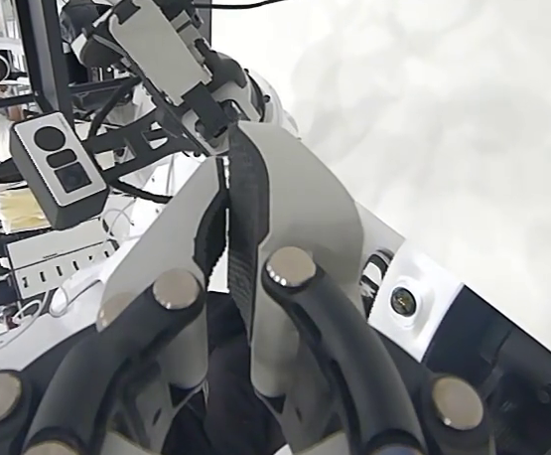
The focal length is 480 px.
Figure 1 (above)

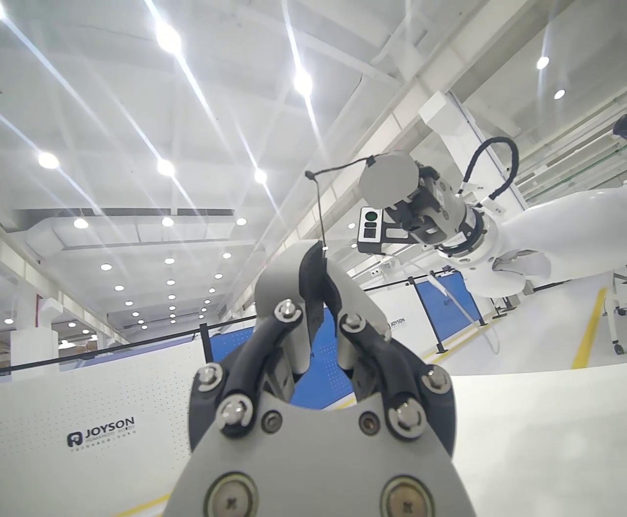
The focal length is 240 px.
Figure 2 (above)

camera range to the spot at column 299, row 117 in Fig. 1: 501 millimetres
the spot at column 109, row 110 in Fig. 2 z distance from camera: 3409 millimetres
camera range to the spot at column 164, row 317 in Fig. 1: 81 millimetres
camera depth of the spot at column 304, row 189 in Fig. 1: 102 millimetres
